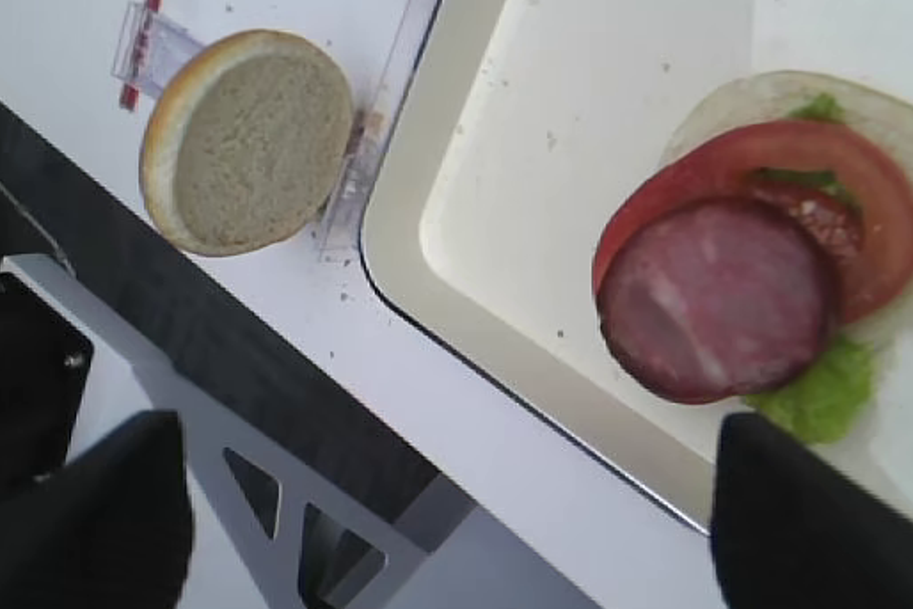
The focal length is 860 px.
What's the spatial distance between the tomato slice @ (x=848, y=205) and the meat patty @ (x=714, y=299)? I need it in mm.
41 mm
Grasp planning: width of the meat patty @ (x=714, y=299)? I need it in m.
0.061 m
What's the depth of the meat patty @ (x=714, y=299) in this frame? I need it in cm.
22.6 cm
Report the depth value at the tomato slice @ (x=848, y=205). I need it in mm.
223 mm
